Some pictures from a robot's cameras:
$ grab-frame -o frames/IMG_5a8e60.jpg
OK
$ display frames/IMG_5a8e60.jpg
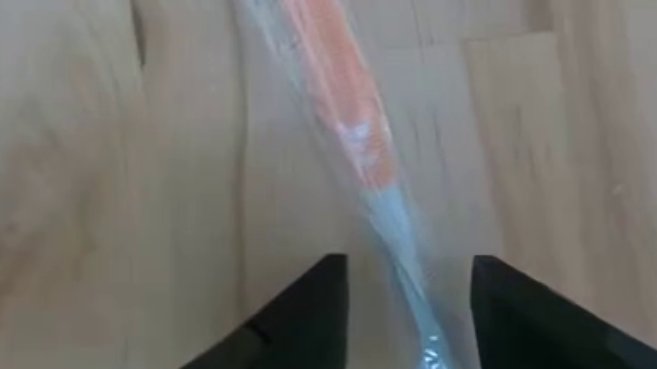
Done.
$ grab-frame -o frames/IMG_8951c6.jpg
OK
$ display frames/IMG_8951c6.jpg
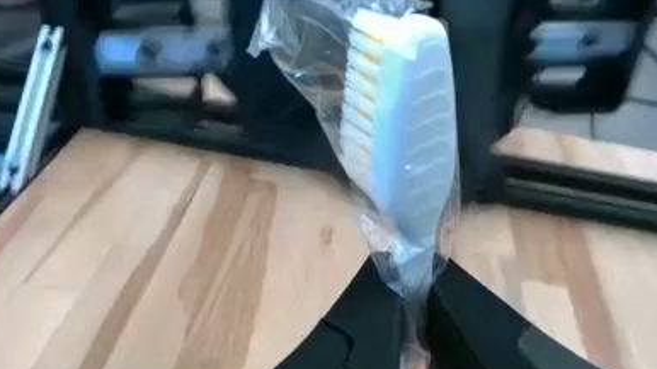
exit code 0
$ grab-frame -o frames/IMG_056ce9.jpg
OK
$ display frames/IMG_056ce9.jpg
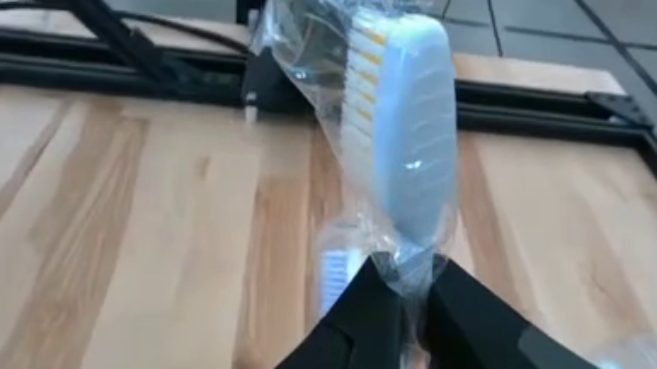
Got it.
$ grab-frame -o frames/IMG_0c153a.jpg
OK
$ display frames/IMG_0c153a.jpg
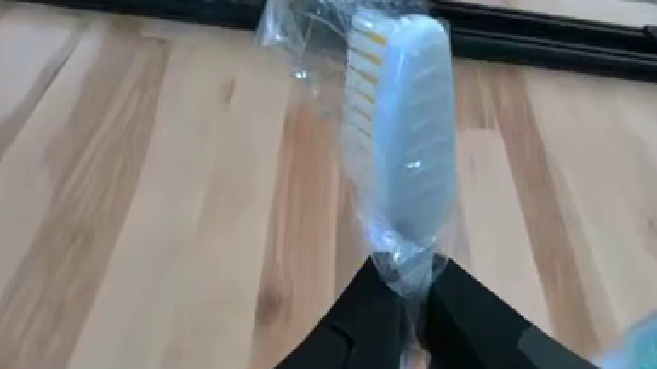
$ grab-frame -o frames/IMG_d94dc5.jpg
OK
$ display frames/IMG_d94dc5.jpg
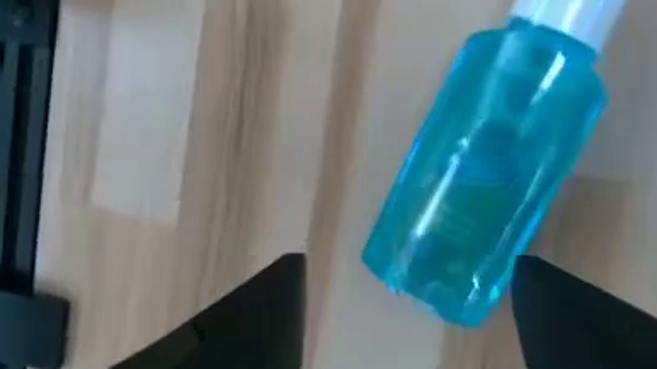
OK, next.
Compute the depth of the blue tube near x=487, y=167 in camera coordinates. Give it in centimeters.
12.0 centimeters
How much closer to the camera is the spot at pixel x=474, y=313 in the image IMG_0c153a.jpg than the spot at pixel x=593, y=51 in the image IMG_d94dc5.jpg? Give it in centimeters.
3.8 centimeters
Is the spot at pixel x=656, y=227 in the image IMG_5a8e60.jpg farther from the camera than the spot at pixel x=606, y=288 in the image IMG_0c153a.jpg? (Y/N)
N
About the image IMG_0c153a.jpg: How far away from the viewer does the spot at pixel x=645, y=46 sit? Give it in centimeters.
54.7 centimeters
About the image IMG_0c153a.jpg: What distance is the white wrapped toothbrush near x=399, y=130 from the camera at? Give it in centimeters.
8.9 centimeters
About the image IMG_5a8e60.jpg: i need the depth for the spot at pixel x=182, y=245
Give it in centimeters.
10.4 centimeters
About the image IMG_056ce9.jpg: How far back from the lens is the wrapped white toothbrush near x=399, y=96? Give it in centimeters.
8.8 centimeters
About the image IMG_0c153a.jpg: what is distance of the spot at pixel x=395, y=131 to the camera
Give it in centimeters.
8.9 centimeters
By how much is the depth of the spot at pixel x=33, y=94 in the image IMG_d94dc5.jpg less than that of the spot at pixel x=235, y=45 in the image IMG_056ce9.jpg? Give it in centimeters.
43.5 centimeters
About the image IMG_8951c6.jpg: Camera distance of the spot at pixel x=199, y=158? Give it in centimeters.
56.3 centimeters
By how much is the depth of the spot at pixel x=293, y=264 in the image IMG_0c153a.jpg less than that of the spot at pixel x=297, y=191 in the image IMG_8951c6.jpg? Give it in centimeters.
21.2 centimeters
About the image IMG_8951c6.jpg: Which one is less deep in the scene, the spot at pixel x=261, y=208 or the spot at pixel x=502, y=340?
the spot at pixel x=502, y=340
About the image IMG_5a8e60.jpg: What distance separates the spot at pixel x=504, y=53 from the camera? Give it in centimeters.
11.6 centimeters
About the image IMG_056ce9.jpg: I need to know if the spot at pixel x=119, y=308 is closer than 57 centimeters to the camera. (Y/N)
Y
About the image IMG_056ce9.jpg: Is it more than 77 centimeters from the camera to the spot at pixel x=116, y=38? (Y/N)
N
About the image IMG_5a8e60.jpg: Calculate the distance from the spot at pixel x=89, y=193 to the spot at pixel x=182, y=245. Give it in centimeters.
1.9 centimeters
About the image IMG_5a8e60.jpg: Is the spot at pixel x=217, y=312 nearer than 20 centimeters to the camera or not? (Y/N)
Y
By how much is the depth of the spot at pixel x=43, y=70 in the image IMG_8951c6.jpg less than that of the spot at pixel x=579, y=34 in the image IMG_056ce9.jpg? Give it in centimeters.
250.1 centimeters
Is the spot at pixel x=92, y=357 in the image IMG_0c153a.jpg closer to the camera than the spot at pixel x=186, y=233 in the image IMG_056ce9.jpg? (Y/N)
Y
